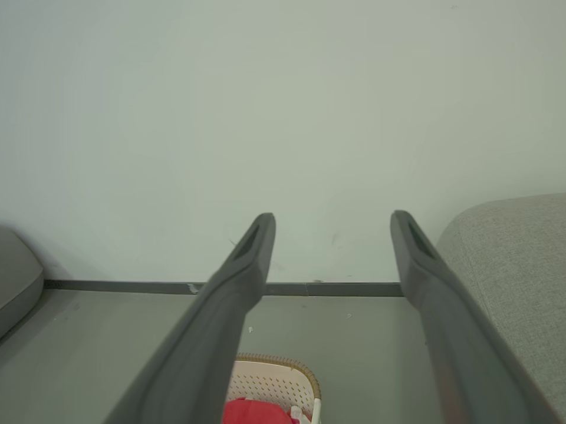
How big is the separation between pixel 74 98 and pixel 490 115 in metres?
0.79

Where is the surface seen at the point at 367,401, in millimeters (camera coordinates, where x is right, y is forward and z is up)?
(155, 519, -350)

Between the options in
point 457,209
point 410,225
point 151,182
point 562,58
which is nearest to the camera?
point 410,225

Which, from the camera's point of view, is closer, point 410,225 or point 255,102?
point 410,225

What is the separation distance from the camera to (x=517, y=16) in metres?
0.34

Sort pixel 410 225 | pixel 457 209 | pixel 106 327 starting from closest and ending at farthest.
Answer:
1. pixel 410 225
2. pixel 457 209
3. pixel 106 327

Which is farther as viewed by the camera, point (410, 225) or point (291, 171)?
point (291, 171)

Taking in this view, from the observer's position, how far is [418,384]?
1.691ft

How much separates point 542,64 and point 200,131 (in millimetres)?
574

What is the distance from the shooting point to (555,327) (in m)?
0.21

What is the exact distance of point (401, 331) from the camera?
61.8 cm

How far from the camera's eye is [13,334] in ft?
3.12

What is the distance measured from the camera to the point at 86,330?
0.89m

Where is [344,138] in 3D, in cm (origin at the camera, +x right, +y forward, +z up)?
(10.9, 51.0, 13.2)

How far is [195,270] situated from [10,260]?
1.913 feet

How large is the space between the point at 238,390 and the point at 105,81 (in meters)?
0.64

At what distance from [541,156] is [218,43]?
55.9cm

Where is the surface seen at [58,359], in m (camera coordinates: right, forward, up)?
(-0.594, 0.820, -0.393)

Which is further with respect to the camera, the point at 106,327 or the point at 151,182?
the point at 106,327

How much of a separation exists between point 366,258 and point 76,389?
745mm

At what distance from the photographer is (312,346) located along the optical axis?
652mm

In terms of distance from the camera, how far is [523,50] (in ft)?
1.17

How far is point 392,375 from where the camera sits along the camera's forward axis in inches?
21.47
